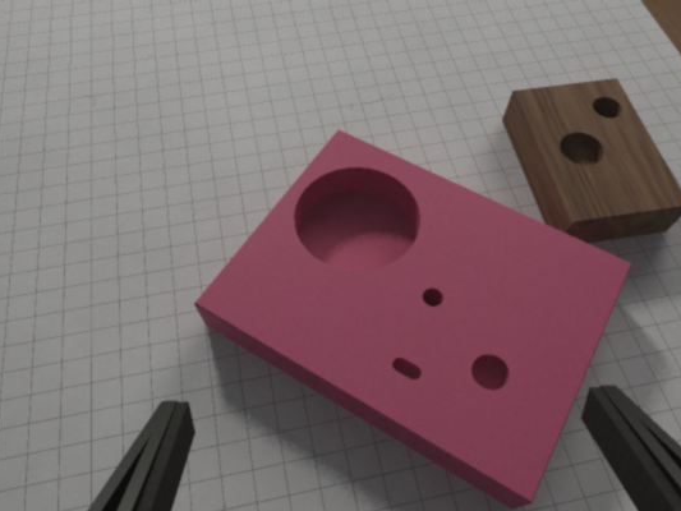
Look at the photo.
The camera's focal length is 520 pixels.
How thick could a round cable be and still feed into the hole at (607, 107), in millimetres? 13 millimetres
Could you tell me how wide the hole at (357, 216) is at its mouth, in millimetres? 49 millimetres
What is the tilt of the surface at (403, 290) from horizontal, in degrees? 0 deg
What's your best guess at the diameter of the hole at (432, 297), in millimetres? 7 millimetres
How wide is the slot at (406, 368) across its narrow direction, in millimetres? 5 millimetres
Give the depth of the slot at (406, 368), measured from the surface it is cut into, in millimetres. 5 millimetres
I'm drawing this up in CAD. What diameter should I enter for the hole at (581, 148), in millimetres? 18 millimetres
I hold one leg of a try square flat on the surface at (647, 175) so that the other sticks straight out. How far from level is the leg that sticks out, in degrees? 90 deg
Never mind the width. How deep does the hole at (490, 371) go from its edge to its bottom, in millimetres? 7 millimetres
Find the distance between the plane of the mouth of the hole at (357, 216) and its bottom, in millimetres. 14 millimetres
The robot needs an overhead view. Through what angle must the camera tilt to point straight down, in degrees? 32 deg
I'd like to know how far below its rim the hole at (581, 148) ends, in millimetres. 7 millimetres
